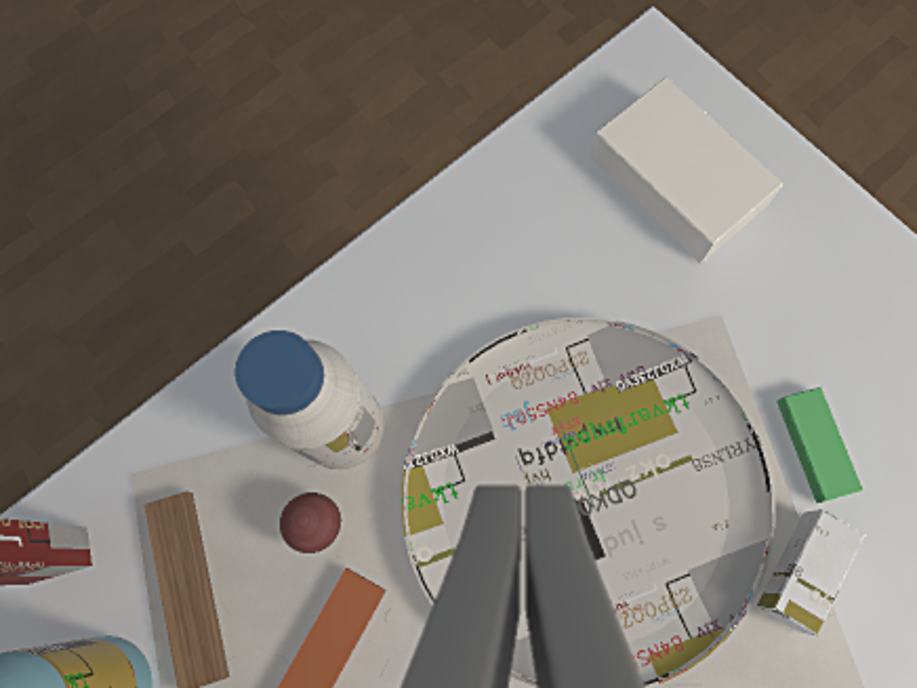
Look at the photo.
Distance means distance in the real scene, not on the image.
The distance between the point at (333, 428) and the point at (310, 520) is 65mm.
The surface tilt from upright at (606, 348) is 73°.
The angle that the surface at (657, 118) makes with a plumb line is 90°.
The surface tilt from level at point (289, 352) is 0°.
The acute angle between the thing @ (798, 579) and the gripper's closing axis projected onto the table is 59°.
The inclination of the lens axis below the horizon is 72°.
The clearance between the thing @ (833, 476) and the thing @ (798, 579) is 8mm.
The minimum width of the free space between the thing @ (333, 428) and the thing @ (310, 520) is 14mm.
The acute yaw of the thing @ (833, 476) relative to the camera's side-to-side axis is 75°.
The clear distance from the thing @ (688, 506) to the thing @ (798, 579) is 6mm.
